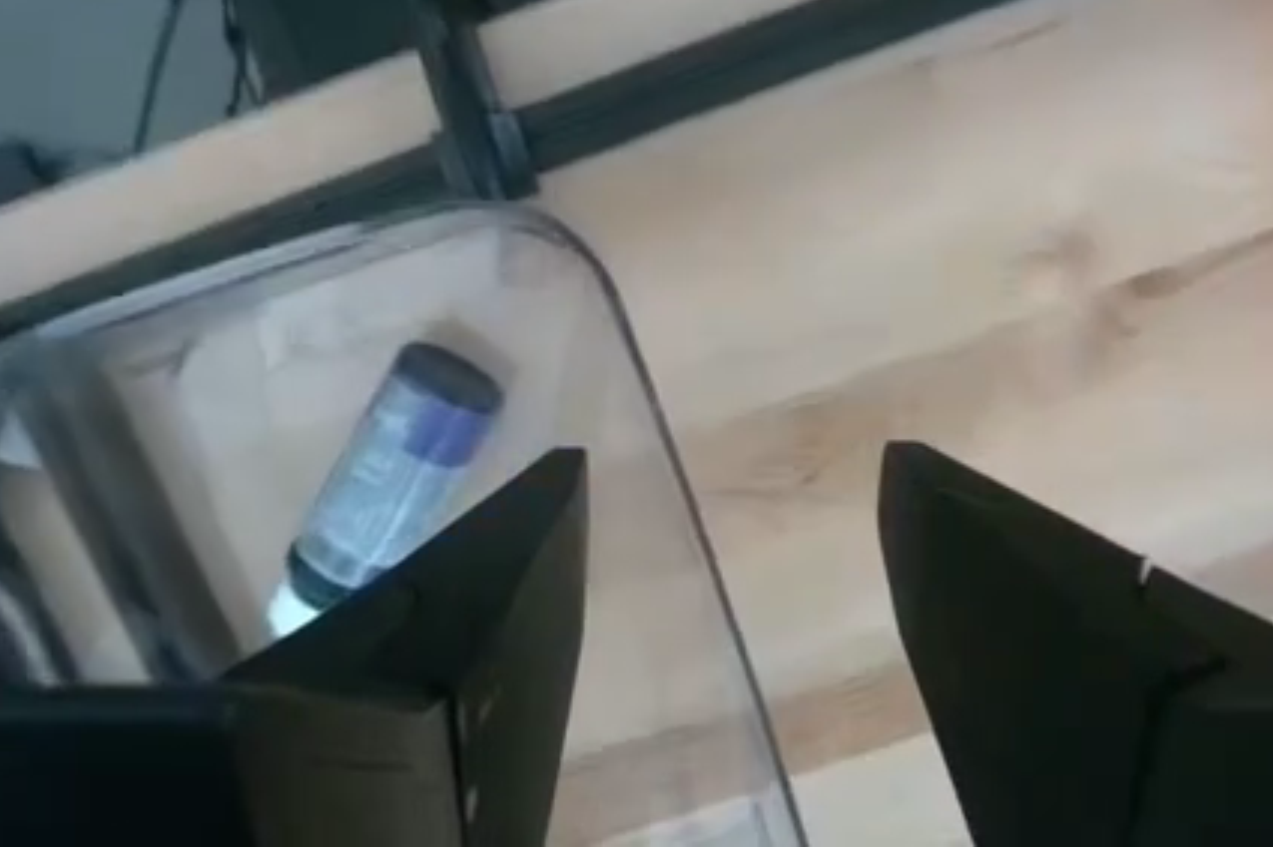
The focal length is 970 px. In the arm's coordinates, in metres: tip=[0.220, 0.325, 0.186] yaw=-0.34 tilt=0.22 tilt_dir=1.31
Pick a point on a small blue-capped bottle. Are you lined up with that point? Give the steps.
Small blue-capped bottle: at (381, 477)
Going straight down, the gripper lands at: (703, 296)
Offset right in the picture ~ -0.093 m
Offset up in the picture ~ -0.048 m
Picture right, in the arm's axes = (cos(yaw), sin(yaw)) = (cos(-0.34), sin(-0.34)) = (0.943, -0.333)
Picture up, in the arm's axes = (-sin(yaw), cos(yaw)) = (0.333, 0.943)
Move = offset right * picture right + offset up * picture up = -0.093 * (0.943, -0.333) + (-0.048) * (0.333, 0.943) = (-0.104, -0.014) m
Goal = tip + move = (0.220, 0.325) + (-0.104, -0.014) = (0.116, 0.311) m
Length of the move = sqrt((-0.104)**2 + (-0.014)**2) = 0.105 m
Lined up (within 0.02 m)? 0.105 >= 0.02, so no
